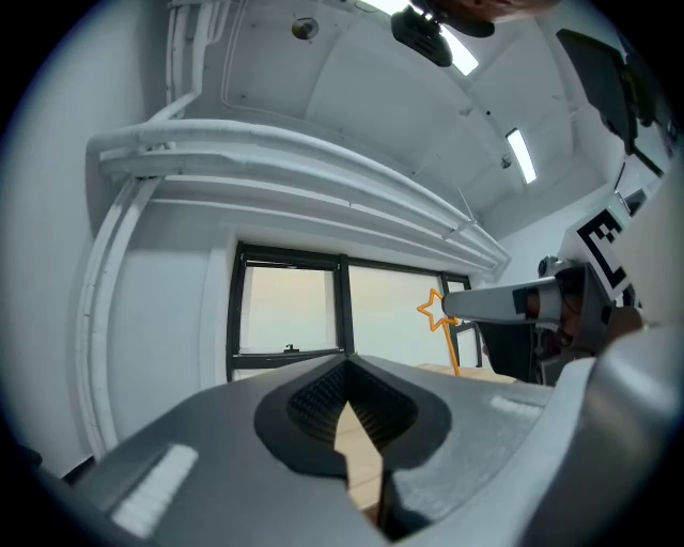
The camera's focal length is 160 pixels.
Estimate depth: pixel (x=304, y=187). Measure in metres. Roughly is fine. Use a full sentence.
Pixel (x=304, y=187) lies at roughly 0.93 m from the camera.
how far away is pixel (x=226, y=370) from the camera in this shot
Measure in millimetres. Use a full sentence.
The camera sees pixel (x=226, y=370) at a depth of 813 mm.
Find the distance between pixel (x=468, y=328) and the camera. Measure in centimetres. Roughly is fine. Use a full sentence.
From where the picture was taken, pixel (x=468, y=328) is about 210 cm away.
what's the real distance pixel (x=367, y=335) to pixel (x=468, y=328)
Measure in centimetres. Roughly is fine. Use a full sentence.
The estimated distance from pixel (x=468, y=328) to pixel (x=367, y=335) is 193 cm.
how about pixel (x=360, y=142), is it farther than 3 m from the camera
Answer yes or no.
no
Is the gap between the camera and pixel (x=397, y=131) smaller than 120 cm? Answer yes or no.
no
